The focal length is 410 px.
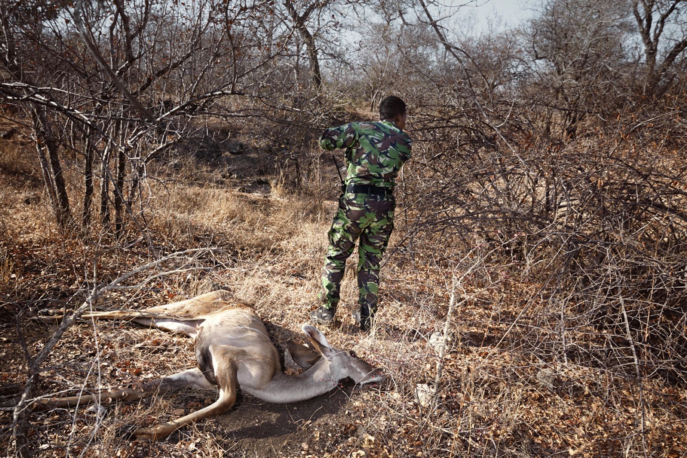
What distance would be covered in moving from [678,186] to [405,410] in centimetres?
337

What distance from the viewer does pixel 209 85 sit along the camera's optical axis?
479 cm

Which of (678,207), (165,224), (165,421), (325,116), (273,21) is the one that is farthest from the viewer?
(325,116)

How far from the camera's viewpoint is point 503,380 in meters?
3.12

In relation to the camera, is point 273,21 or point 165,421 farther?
point 273,21

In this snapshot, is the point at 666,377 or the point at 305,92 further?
the point at 305,92

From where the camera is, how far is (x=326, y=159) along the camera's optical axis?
1188cm

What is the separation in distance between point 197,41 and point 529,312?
412cm

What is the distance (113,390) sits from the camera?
274 centimetres

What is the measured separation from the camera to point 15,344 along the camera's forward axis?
3.05 m

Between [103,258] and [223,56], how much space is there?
308 centimetres

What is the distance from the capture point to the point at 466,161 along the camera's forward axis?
4965 millimetres

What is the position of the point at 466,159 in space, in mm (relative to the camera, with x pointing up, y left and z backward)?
(871, -1537, -5059)

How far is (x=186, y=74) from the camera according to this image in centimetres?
505

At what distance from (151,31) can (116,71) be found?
1439mm

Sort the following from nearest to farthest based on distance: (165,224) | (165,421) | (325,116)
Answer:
(165,421) < (165,224) < (325,116)

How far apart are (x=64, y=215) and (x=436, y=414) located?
4584 millimetres

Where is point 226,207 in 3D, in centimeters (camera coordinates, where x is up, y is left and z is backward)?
(35, 188, -655)

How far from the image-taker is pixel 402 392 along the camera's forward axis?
2939 mm

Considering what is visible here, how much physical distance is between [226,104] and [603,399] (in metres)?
9.47

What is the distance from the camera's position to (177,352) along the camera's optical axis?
11.0ft

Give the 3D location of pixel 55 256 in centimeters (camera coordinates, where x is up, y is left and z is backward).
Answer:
(-28, 293, -413)
